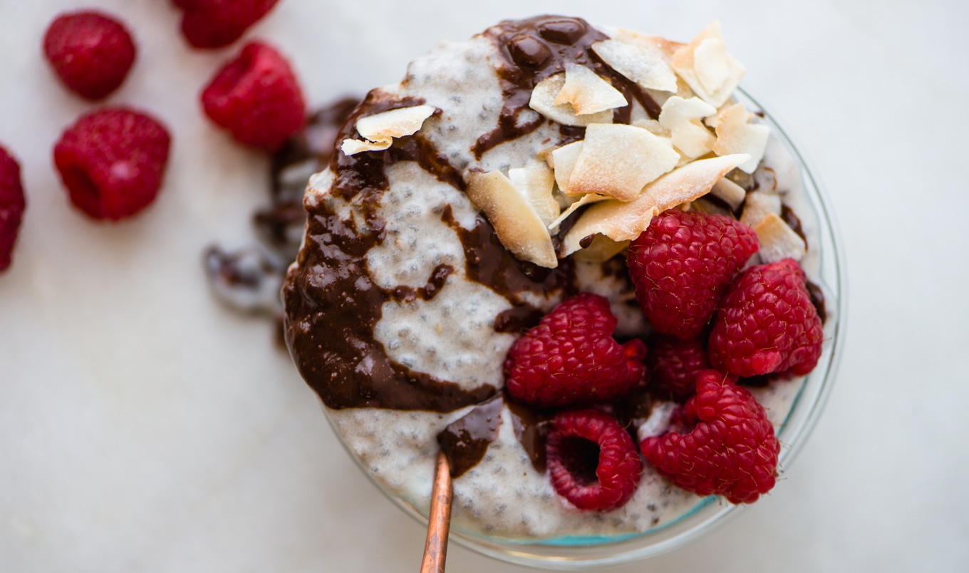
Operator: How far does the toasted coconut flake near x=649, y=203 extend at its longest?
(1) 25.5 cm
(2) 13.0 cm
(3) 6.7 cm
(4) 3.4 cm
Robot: (4) 3.4 cm
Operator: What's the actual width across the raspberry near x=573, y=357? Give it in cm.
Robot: 1.6 cm.
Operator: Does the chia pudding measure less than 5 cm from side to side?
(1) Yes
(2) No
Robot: (2) No
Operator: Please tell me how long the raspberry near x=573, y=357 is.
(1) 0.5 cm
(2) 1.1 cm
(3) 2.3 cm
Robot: (3) 2.3 cm
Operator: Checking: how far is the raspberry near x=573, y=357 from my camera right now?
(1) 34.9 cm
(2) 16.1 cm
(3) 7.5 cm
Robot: (2) 16.1 cm
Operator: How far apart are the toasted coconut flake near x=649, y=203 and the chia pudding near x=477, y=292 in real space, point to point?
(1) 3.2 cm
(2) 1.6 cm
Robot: (1) 3.2 cm
